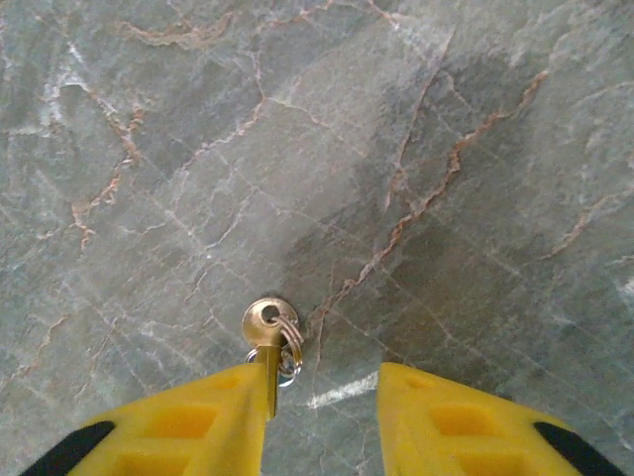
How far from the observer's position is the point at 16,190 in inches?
4.55

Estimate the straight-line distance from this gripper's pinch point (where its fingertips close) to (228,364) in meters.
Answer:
0.031

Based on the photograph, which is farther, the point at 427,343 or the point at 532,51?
the point at 427,343

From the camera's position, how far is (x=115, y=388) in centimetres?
12.7

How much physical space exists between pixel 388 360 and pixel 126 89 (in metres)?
0.092

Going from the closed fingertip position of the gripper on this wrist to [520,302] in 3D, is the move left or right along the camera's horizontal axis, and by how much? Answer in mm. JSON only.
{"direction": "right", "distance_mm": 41}

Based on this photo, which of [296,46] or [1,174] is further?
[1,174]

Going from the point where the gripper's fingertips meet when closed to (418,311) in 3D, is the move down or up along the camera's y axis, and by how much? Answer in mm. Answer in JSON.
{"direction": "up", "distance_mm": 18}

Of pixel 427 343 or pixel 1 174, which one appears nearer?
pixel 427 343

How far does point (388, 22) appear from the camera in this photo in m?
0.074

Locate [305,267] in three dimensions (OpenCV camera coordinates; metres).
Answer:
(-0.004, 0.008, 0.093)

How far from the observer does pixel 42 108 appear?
104 mm

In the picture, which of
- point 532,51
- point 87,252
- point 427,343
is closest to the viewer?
point 532,51

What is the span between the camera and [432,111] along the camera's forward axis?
0.248 feet

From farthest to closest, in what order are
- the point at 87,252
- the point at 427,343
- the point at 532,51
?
1. the point at 87,252
2. the point at 427,343
3. the point at 532,51

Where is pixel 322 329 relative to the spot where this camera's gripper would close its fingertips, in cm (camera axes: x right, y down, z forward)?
(0.0, -1.2, 0.3)

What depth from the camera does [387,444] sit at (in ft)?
0.246

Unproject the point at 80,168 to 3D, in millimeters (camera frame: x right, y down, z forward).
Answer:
(-66, -18, 106)

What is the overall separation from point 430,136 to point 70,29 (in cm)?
9.1

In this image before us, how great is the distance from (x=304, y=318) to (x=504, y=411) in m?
0.048

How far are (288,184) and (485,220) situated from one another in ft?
0.141

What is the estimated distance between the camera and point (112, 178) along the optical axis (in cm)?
10.3

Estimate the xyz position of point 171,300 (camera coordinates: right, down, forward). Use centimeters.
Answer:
(-4.2, 1.9, 10.9)

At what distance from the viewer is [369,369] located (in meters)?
0.096

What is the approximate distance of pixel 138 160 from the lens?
3.91 inches

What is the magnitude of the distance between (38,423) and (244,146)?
0.460 feet

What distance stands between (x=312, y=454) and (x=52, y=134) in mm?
115
